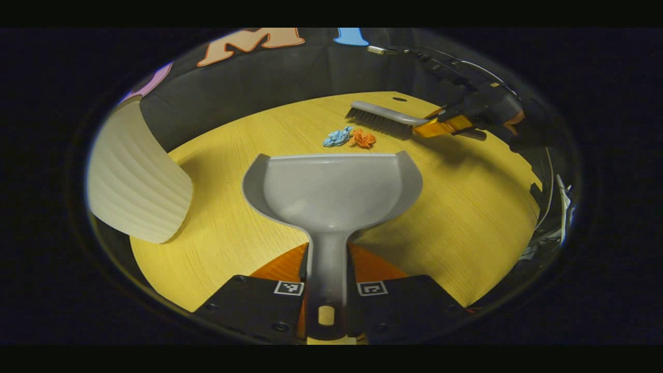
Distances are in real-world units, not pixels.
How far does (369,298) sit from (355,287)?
0.039 ft

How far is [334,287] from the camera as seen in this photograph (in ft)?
0.31

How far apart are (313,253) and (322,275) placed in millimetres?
21

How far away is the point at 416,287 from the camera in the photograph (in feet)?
0.20

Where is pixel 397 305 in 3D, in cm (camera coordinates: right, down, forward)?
(2.9, 5.9, 5.0)

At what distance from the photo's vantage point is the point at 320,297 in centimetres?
8.9

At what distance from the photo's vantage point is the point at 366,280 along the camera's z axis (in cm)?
8.1

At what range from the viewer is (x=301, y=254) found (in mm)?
115

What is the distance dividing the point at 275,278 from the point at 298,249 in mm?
42

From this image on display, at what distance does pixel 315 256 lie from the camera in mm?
115

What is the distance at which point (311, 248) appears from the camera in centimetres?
11.8

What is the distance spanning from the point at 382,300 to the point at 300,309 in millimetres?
37

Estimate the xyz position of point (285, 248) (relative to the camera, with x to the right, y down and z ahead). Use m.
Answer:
(-0.051, 0.076, 0.165)

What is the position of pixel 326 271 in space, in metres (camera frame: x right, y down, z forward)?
(-0.004, 0.069, 0.106)

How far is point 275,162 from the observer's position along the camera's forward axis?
221 mm

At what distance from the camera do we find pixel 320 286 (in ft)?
0.32
